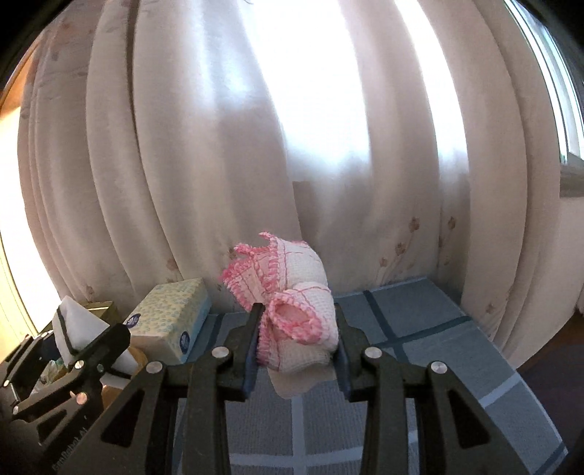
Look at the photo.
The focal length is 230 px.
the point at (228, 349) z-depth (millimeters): 77
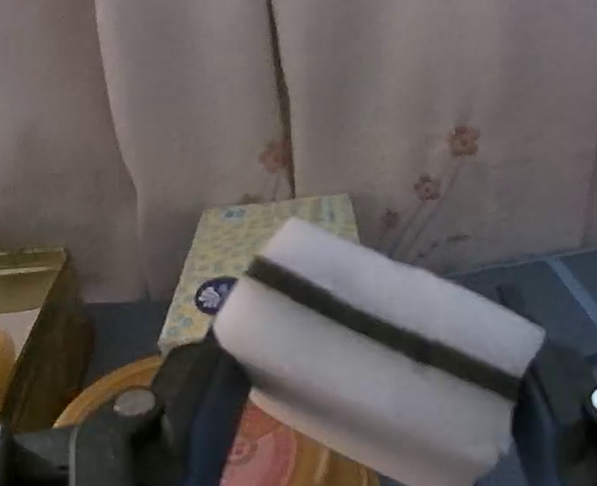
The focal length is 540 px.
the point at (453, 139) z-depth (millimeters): 291
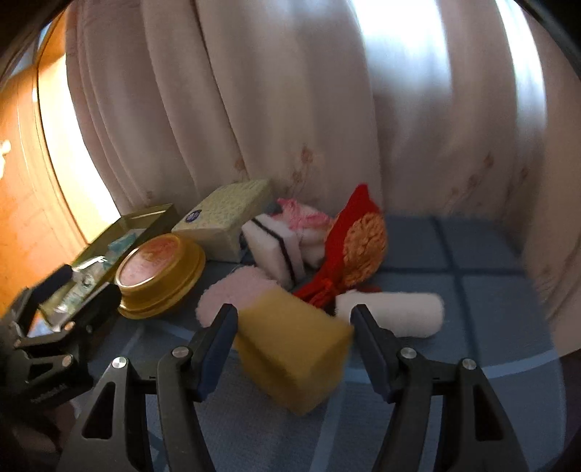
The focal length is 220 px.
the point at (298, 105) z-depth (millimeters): 212
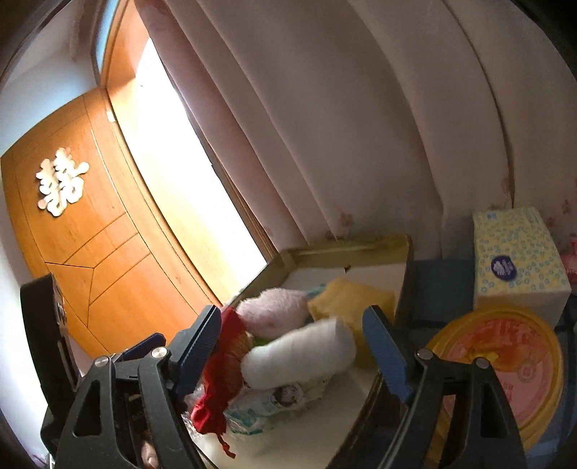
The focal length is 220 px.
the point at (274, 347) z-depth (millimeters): 136
